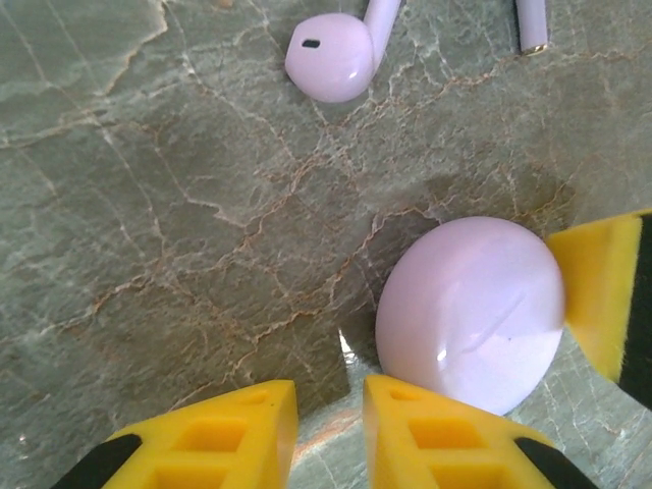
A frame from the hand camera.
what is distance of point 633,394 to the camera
About 3.1 inches from the camera.
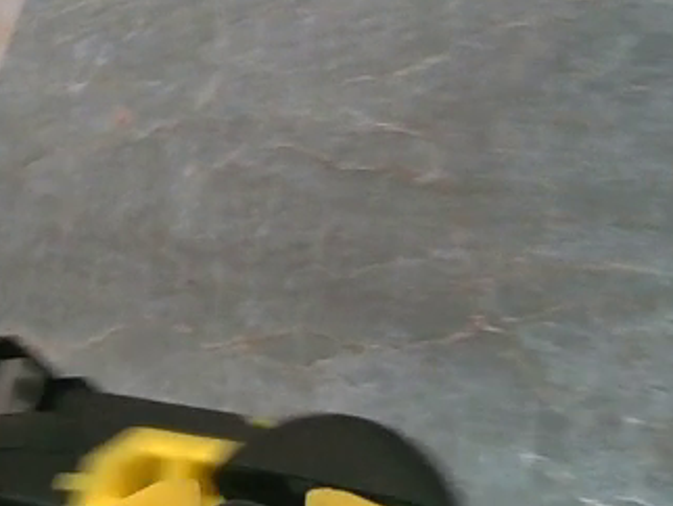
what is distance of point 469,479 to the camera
About 12.5 inches from the camera.
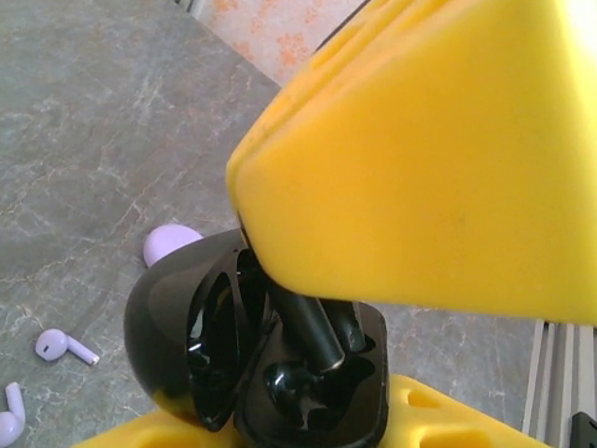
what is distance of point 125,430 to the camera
About 2.7 inches from the camera.
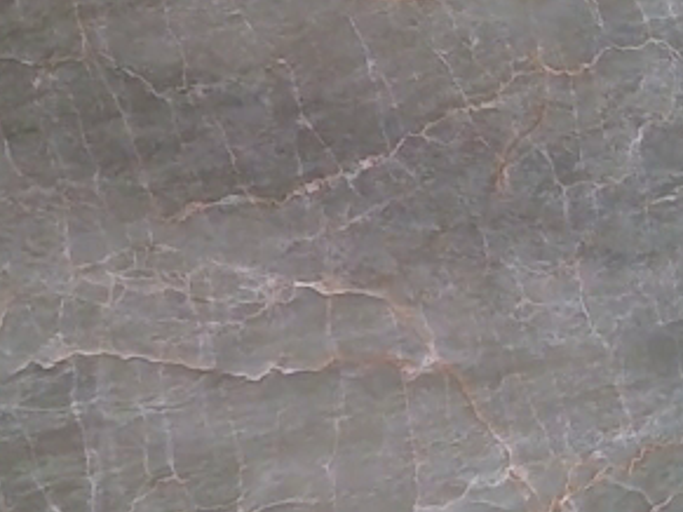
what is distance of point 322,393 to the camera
About 9.0 inches from the camera.
